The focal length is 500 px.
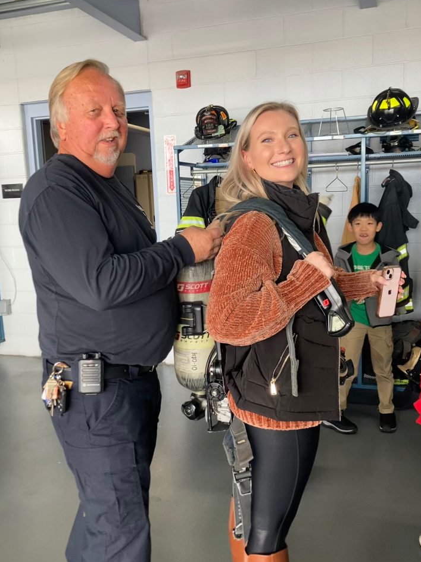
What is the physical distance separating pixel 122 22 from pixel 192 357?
3.59m

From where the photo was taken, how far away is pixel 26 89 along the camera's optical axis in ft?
17.2

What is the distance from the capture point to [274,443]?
57.3 inches

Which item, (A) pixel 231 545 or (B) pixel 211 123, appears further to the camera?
(B) pixel 211 123

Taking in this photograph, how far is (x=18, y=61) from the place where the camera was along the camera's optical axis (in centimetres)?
521

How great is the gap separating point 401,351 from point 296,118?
2.63m

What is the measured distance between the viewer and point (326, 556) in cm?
230

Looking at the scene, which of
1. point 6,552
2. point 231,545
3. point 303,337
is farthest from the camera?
point 6,552

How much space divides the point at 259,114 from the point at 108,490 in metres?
1.31

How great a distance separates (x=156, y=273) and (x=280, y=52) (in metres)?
3.55

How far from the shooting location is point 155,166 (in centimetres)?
496

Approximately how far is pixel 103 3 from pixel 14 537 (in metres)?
3.87

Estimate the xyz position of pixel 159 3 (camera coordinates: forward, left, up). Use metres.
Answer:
(4.66, 0.47, 2.56)

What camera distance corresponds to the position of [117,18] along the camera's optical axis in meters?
4.23

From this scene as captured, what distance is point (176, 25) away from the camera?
465 cm

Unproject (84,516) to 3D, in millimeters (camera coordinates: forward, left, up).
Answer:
(1791, 454, -845)

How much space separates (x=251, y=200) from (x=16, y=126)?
15.3 ft

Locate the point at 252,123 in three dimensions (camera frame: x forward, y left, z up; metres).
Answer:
(1.63, -0.14, 0.51)

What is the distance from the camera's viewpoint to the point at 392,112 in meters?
3.51

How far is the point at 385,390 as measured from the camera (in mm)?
3664

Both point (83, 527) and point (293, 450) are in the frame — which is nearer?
point (293, 450)

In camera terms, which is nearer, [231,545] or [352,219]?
[231,545]

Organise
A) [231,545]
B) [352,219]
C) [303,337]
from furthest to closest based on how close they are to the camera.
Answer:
[352,219] > [231,545] > [303,337]
